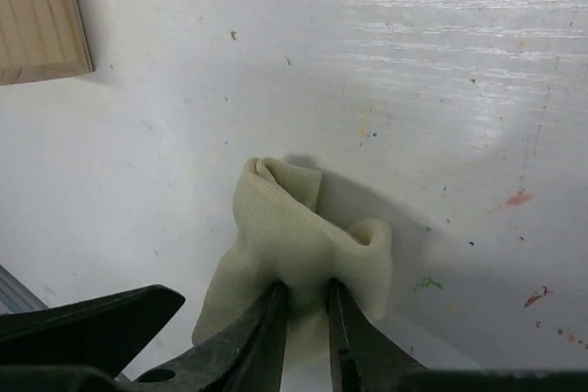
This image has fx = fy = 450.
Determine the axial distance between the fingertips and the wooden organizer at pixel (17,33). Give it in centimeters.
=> Around 10.2 centimeters forward.
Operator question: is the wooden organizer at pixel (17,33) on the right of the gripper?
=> no
